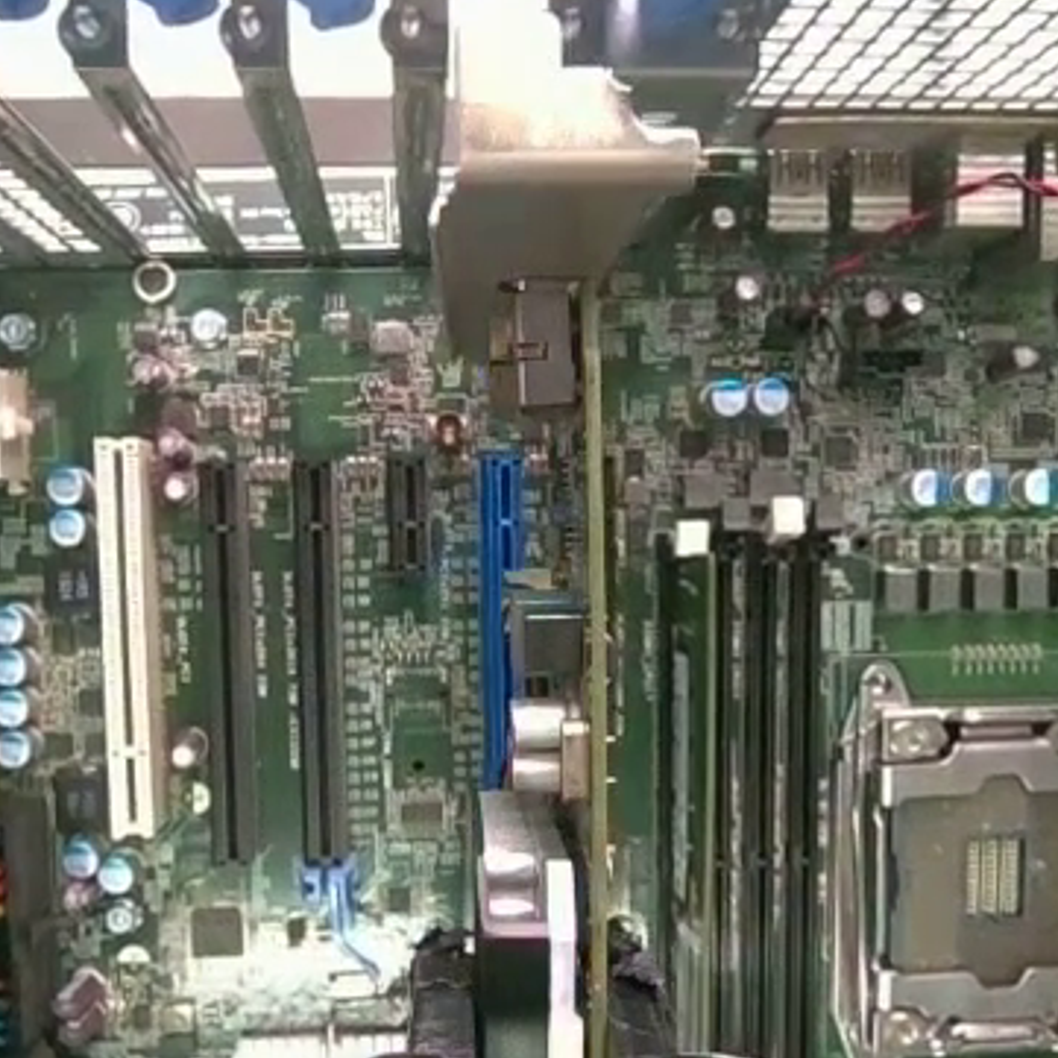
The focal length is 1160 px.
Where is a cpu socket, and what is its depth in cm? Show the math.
Pixel: (989, 825)
Endpoints: (987, 706), (991, 1049)
Apparent span = √((991 - 987)² + (1049 - 706)²) = 343 px
Physical span ≈ 8.2 cm
Distance = focal length × physical span / apparent span = 1160 × 8.2 / 343 = 27.7 cm
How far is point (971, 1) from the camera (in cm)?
17.4
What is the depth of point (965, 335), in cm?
26.1
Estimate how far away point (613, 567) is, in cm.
26.1
